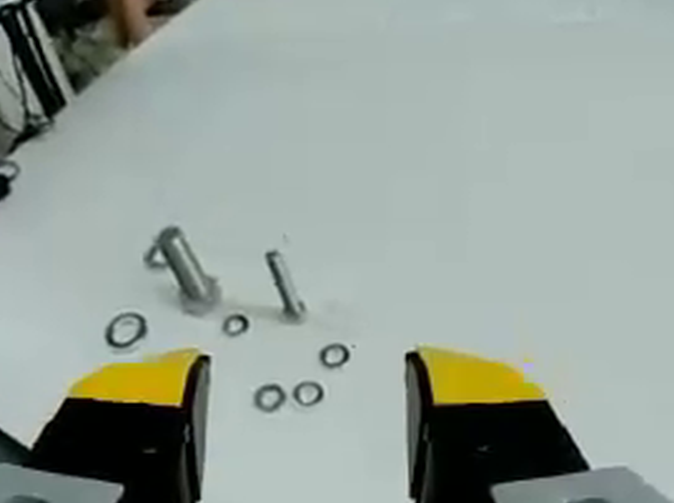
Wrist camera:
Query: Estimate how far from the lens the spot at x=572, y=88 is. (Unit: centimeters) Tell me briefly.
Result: Relative to the camera, the spot at x=572, y=88 sits at a depth of 49.3 centimeters.
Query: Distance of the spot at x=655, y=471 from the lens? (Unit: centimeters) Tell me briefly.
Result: From the viewpoint of this photo, the spot at x=655, y=471 is 23.4 centimeters away.
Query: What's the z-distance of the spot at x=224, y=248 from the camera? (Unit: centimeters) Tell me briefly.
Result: The depth of the spot at x=224, y=248 is 42.8 centimeters.
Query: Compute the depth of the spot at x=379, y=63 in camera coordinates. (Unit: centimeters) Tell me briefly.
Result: The spot at x=379, y=63 lies at roughly 60.5 centimeters from the camera.
